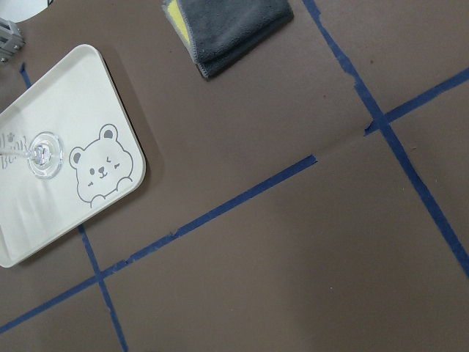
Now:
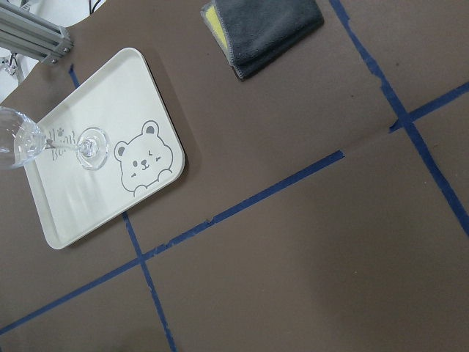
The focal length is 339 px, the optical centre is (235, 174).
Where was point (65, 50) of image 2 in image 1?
[16, 47]
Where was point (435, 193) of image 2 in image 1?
[414, 200]
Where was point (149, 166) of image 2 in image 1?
[108, 174]
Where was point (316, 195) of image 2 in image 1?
[288, 204]
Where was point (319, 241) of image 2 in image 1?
[291, 254]
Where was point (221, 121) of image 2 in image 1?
[185, 124]
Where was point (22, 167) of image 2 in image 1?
out of view
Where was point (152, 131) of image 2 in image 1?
[110, 136]
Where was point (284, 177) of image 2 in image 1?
[254, 184]
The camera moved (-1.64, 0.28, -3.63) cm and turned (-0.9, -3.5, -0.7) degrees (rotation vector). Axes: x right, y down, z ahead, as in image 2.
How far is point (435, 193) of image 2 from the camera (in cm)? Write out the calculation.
Same point in image 1: (414, 200)
Lens distortion: small
With the camera's turn undone = (414, 200) rotated by (0.9, 3.5, 0.7) degrees = (441, 198)
Disparity in x = 441 - 435 = 6 px, too small to triangulate
Estimated depth ≈ 34.2 cm
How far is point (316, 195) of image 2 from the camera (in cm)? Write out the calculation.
Same point in image 1: (288, 204)
Lens distortion: small
With the camera's turn undone = (288, 204) rotated by (0.9, 3.5, 0.7) degrees = (309, 200)
Disparity in x = 309 - 316 = -7 px, too small to triangulate
Estimated depth ≈ 39.4 cm
